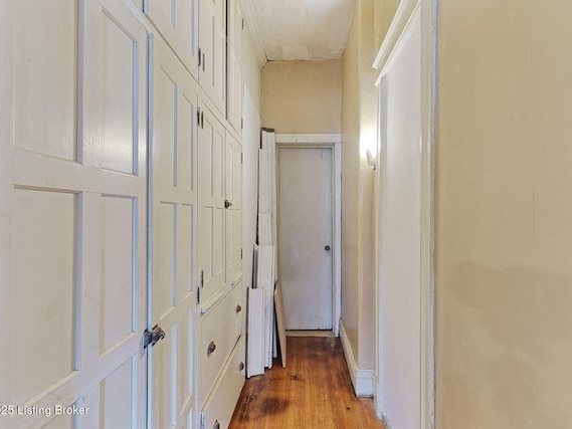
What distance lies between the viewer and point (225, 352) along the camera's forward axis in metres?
2.08

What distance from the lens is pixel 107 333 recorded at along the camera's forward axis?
827 mm

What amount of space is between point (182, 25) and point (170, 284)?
3.33 feet

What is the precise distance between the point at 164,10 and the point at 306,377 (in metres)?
2.62

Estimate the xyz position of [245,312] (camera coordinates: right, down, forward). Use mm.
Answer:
(-324, 801, 2745)

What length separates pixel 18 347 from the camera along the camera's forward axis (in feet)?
1.86

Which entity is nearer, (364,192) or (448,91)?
(448,91)

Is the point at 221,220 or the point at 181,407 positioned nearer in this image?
the point at 181,407

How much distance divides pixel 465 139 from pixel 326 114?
279cm

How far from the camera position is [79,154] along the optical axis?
0.72 m

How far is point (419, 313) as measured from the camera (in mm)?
1280

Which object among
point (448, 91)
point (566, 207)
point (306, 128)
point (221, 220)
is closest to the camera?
point (566, 207)

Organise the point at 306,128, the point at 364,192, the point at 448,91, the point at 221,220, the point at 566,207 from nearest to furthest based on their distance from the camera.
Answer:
the point at 566,207 → the point at 448,91 → the point at 221,220 → the point at 364,192 → the point at 306,128

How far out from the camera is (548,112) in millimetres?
594

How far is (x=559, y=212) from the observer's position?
1.86 ft

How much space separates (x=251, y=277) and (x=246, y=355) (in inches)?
25.0

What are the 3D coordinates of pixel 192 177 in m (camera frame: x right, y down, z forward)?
(-0.41, -0.16, 1.50)

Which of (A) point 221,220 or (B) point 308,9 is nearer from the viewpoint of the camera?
(A) point 221,220

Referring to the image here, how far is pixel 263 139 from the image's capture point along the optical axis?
347 cm

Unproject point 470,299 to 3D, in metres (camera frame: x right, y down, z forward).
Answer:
(0.49, 0.23, 0.87)

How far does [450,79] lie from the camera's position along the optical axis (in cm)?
101

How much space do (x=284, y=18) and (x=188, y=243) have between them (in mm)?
2288

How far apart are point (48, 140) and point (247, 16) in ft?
8.25
